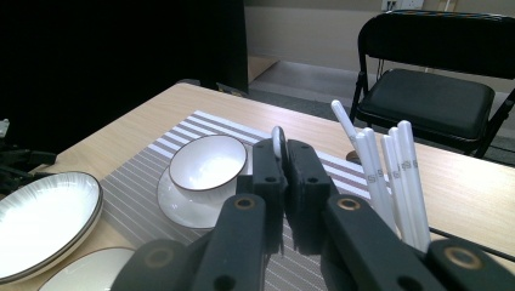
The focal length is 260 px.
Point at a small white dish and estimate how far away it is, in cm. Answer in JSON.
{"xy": [90, 274], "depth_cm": 26.5}
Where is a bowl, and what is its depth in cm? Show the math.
Position in the image: (208, 161)
Edge pixels: (169, 169), (242, 169)
Span in pixels = 242 - 169 = 73 px
Actual span ≈ 10.5 cm
Depth = focal length × actual span / span in pixels = 260 × 10.5 / 73 = 37.4 cm
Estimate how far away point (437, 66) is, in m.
0.773
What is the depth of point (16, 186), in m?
0.424
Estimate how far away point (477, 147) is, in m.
0.830
